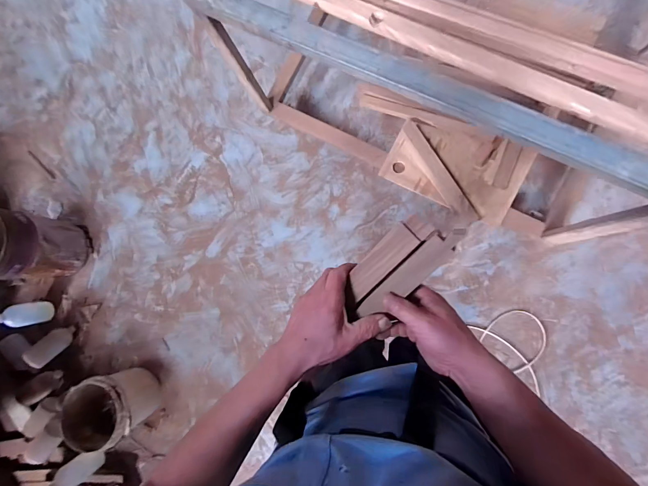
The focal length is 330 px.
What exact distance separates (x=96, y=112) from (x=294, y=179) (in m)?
1.088

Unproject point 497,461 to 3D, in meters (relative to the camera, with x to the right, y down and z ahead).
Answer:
(0.181, 0.229, 0.340)

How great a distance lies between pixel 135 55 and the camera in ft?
5.355

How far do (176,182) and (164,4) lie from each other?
92.1cm

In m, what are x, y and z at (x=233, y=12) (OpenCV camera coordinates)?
(-0.208, -0.530, 0.748)

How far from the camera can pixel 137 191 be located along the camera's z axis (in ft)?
4.925

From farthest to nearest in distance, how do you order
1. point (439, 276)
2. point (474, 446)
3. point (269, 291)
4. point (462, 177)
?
point (269, 291)
point (439, 276)
point (462, 177)
point (474, 446)

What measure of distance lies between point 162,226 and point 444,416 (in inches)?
55.37

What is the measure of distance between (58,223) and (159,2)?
1.184 m

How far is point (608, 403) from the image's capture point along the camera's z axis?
3.821 feet

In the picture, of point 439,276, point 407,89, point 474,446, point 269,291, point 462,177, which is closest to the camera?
point 474,446

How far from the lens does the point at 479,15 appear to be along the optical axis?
0.620 meters

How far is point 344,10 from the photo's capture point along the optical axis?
0.668 m

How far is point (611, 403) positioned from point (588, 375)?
0.392 ft

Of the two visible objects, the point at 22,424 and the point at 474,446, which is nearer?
the point at 474,446

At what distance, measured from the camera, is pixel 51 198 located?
5.173ft

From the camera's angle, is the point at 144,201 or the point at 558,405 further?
the point at 144,201

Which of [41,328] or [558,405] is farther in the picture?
[41,328]

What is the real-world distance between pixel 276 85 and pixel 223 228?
24.83 inches

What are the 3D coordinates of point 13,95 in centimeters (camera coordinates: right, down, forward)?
(-160.6, -76.1, 168.3)

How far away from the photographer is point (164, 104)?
157.6cm

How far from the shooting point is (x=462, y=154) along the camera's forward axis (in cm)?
112.2

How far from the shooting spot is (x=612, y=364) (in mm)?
1173
